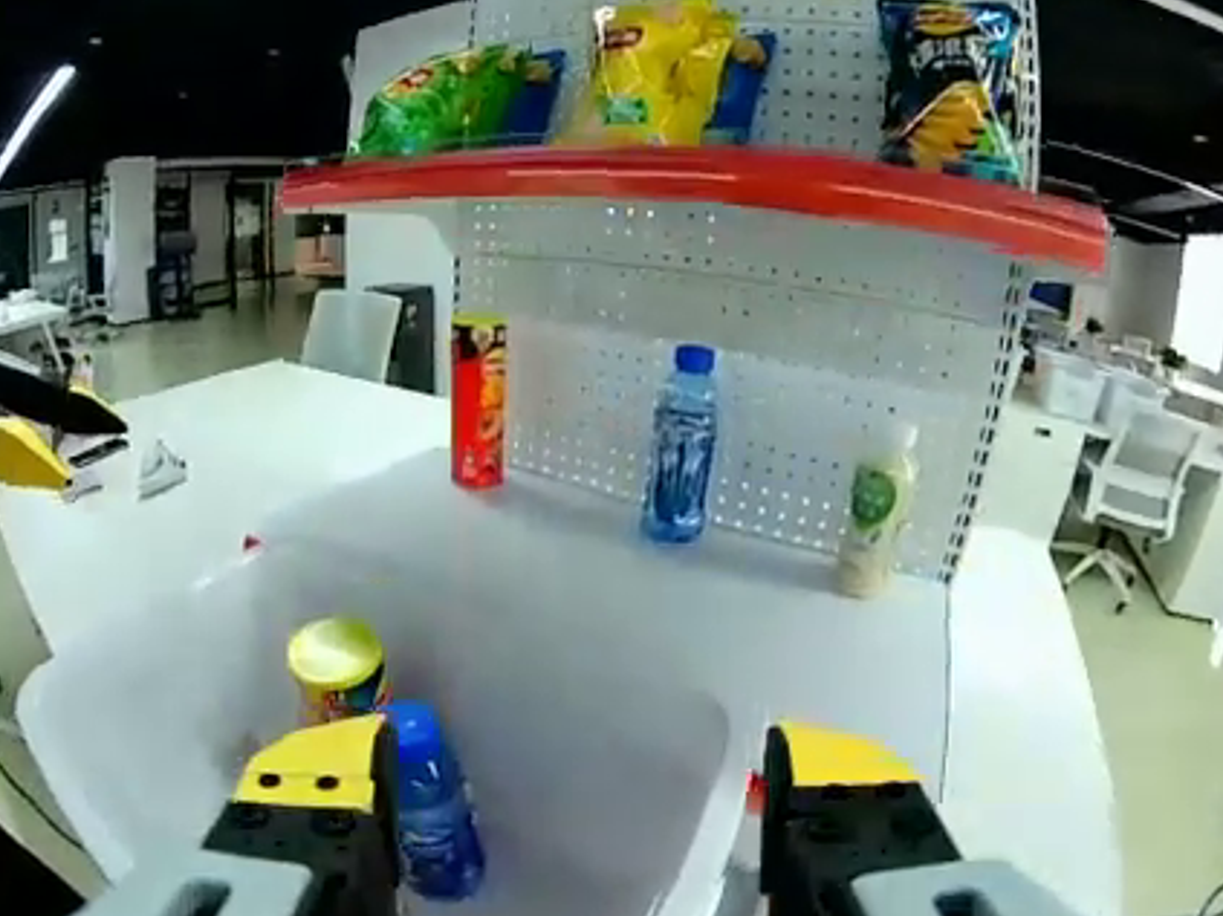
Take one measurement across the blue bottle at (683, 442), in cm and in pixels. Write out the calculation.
True size ≈ 20.9 cm
Edges: (671, 543), (695, 345)
Size in the image = sqrt((695 - 671)^2 + (543 - 345)^2) = 199 px
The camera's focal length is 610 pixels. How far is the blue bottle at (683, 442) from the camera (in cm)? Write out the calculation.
Distance from the camera = focal length * true size / size in the image = 610 * 20.9 / 199 = 64.1 cm
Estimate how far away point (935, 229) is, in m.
0.27
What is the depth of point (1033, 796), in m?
0.43
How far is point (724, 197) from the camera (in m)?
0.33
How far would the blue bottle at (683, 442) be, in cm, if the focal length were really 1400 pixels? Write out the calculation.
Distance from the camera = focal length * true size / size in the image = 1400 * 20.9 / 199 = 147.0 cm
